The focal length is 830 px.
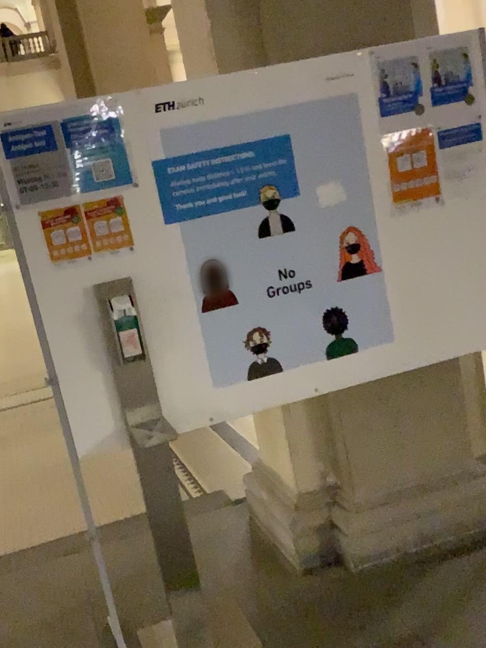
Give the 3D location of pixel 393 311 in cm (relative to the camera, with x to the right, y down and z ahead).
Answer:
(58, -5, 323)

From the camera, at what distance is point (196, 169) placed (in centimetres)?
294

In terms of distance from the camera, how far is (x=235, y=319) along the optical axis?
3048 millimetres

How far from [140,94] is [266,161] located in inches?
19.4

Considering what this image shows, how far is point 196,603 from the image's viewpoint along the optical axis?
3.25 m

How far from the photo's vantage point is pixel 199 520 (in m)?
4.05

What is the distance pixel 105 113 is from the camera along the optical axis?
2835mm

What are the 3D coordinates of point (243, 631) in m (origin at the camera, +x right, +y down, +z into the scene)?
(0.00, 1.12, 2.98)

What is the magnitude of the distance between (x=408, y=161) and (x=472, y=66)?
0.43m

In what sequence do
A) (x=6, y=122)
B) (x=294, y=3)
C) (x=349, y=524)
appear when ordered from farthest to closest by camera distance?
1. (x=349, y=524)
2. (x=294, y=3)
3. (x=6, y=122)

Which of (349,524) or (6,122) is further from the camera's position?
(349,524)

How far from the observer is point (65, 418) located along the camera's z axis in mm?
2877

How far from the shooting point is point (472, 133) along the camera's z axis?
127 inches

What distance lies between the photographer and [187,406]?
9.92ft

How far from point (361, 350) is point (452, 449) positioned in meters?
0.63

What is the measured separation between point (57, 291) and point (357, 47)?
55.6 inches

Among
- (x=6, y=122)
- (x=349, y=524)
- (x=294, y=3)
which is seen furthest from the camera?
(x=349, y=524)

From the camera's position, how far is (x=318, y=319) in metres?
3.14

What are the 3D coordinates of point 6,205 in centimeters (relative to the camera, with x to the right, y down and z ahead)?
(-78, -39, 278)

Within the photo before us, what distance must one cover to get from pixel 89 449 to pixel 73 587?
3.35ft

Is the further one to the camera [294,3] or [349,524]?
[349,524]

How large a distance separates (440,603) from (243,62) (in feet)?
6.86
